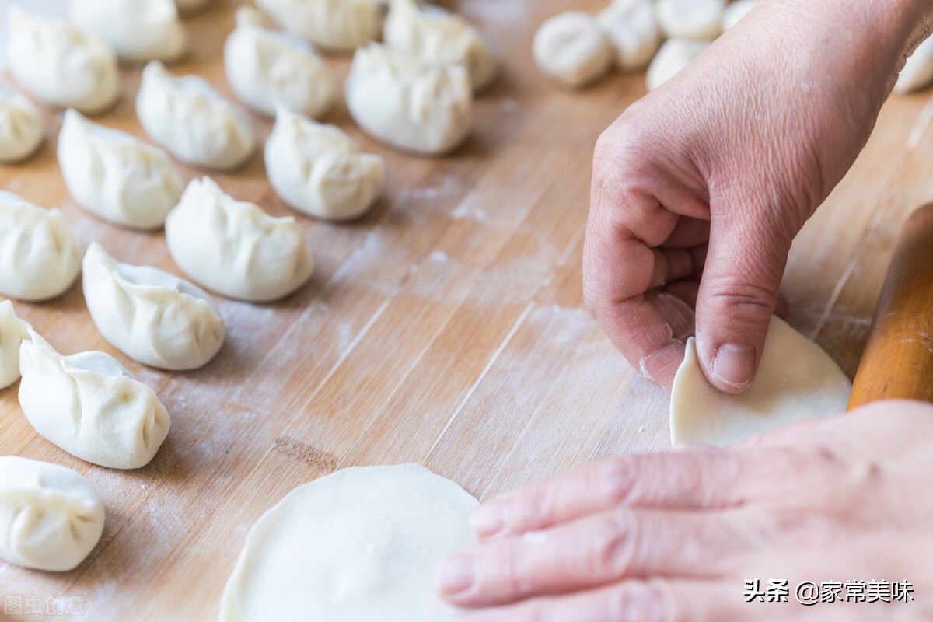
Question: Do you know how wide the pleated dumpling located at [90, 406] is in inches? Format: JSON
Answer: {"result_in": 1.4}

